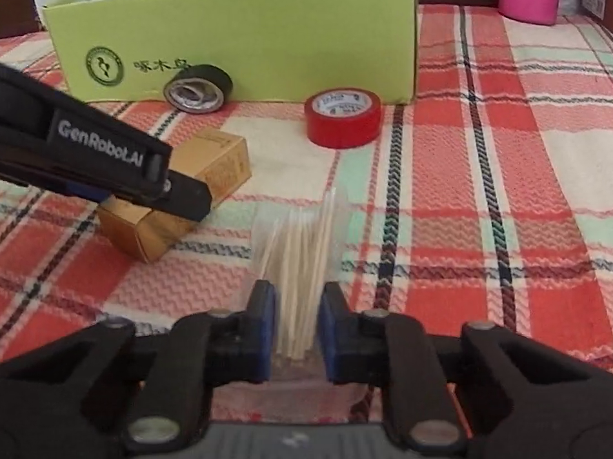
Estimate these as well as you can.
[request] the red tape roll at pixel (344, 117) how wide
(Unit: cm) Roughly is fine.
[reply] My estimate is 4 centimeters.
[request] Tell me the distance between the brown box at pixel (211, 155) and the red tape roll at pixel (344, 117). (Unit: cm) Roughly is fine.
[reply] My estimate is 8 centimeters.
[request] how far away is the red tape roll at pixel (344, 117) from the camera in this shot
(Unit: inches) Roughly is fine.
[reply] Close to 11 inches.
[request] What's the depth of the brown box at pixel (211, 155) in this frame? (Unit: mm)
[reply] That's 238 millimeters.
